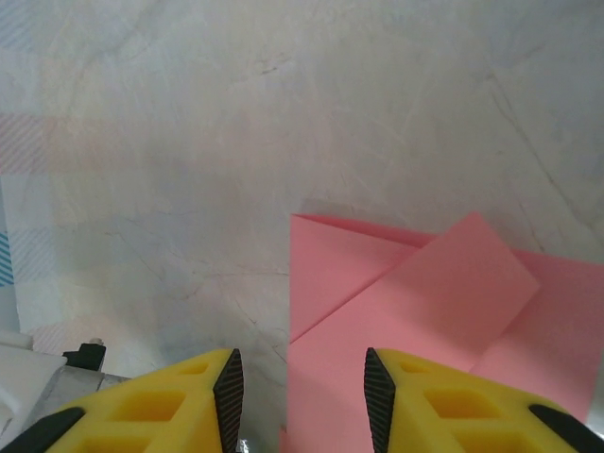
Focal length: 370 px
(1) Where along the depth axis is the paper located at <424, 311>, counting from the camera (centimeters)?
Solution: 11.4
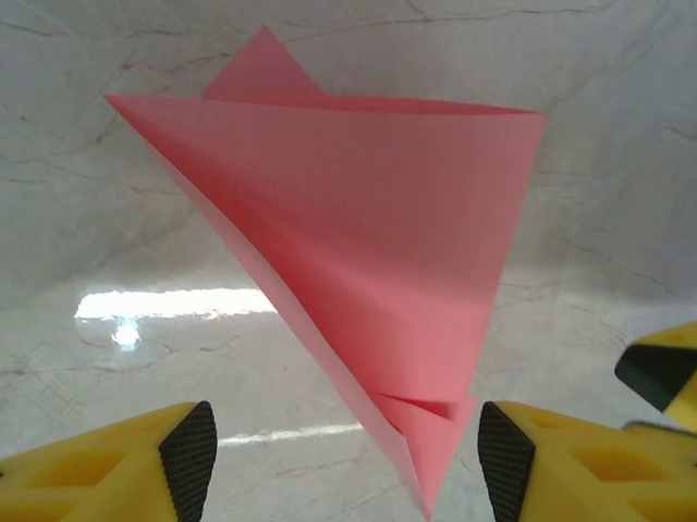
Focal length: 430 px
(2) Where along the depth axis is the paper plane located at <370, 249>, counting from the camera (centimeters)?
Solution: 13.7
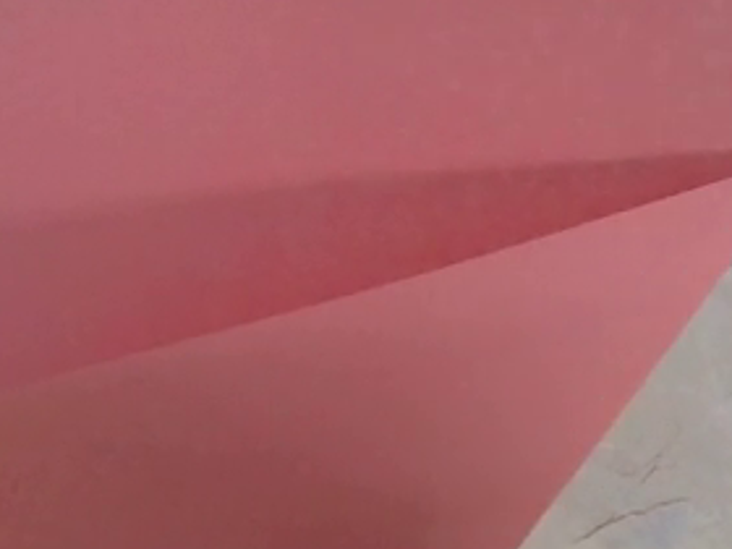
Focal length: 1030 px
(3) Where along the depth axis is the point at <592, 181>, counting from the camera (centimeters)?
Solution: 15.0
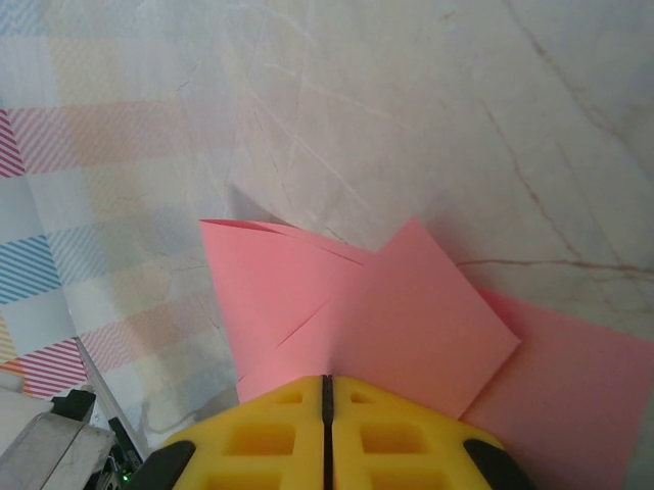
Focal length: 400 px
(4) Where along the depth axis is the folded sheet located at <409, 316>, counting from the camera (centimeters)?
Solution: 7.0
